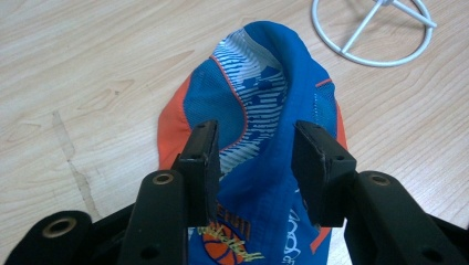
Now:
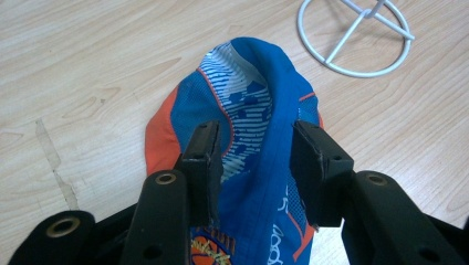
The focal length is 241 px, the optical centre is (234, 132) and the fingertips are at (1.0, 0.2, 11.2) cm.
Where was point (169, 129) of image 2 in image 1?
[182, 118]
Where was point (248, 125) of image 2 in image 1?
[262, 111]
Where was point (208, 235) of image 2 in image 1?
[221, 220]
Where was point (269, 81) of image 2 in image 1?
[284, 63]
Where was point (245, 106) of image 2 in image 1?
[258, 91]
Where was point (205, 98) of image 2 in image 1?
[218, 85]
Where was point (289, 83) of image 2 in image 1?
[305, 67]
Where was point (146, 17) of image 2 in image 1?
[160, 11]
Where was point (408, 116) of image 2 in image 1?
[432, 105]
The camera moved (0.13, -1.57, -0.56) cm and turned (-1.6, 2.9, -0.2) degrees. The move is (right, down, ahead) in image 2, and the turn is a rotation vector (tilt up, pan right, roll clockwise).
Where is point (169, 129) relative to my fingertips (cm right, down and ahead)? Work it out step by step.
In image 1: (182, 118)
Lens distortion: small
With the camera's turn undone = (182, 118) rotated by (1.6, -2.9, 0.2) degrees = (169, 111)
Parallax in y = 111 − 129 = -18 px
Pixels from centre = 111 − 132 = -21 px
Depth = (focal length × move down − pixels from centre × move ahead) / parallax = (241 × (-1.57) − (-21) × (-0.56)) / (-18) = (-378.37 − 11.76) / (-18) = -390.13 / (-18) = 21.7 cm
Right of the camera = (x − centre x) × depth / focal length = (169 − 234) × 21.7 / 241 = -5.9 cm
Down from the camera = (y − centre y) × depth / focal length = (129 − 132) × 21.7 / 241 = -0.3 cm
Offset = (right, down, depth) − fingertips = (-5.9, -0.3, 21.7) − (1.0, 0.2, 11.2) = (-6.9, -0.5, 10.5) cm
Would the fingertips close on that exact spot? no
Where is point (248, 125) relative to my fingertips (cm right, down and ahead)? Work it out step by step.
In image 1: (262, 111)
Lens distortion: small
With the camera's turn undone = (262, 111) rotated by (1.6, -2.9, 0.2) degrees = (250, 104)
Parallax in y = 104 − 125 = -21 px
Pixels from centre = 104 − 132 = -28 px
Depth = (focal length × move down − pixels from centre × move ahead) / parallax = (241 × (-1.57) − (-28) × (-0.56)) / (-21) = (-378.37 − 15.68) / (-21) = -394.05 / (-21) = 18.8 cm
Right of the camera = (x − centre x) × depth / focal length = (248 − 234) × 18.8 / 241 = 1.1 cm
Down from the camera = (y − centre y) × depth / focal length = (125 − 132) × 18.8 / 241 = -0.5 cm
Offset = (right, down, depth) − fingertips = (1.1, -0.5, 18.8) − (1.0, 0.2, 11.2) = (0.1, -0.7, 7.6) cm
Would the fingertips close on that exact spot? no
